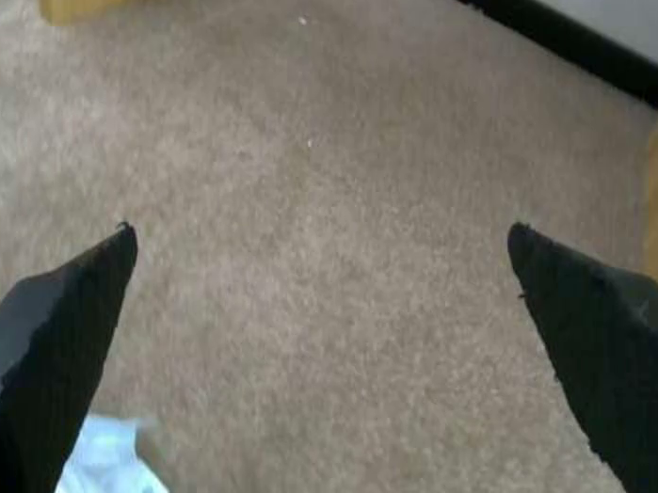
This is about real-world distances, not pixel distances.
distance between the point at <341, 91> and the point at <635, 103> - 0.56 m
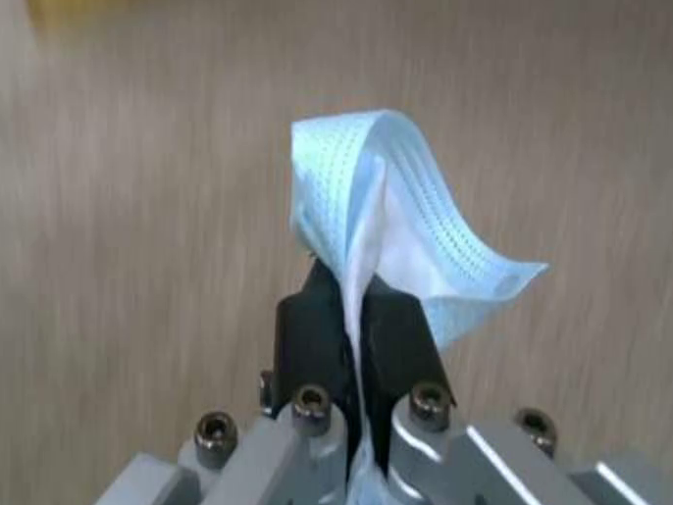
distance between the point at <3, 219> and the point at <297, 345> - 0.25 m
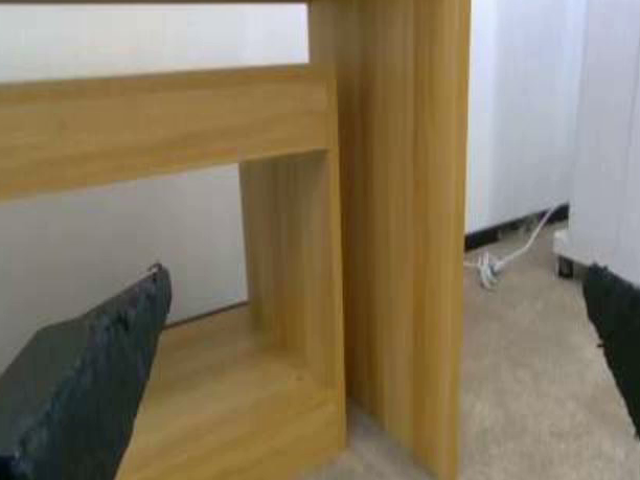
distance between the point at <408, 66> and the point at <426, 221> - 0.16 m
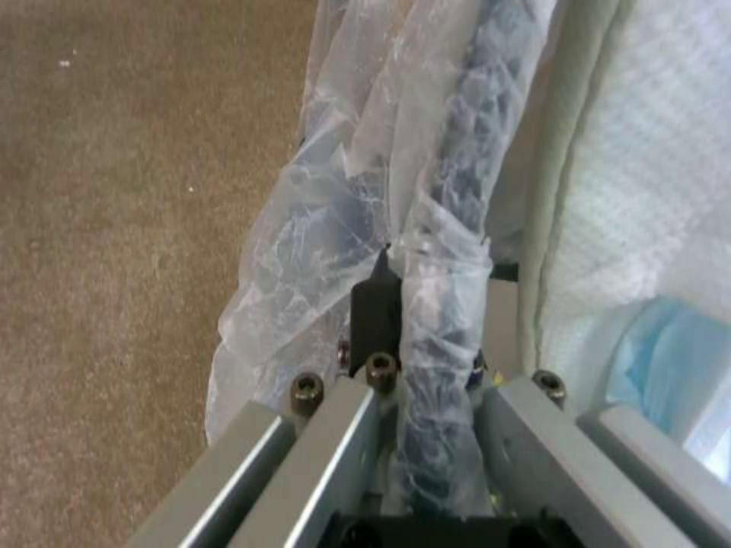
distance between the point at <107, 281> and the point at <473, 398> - 0.40 m
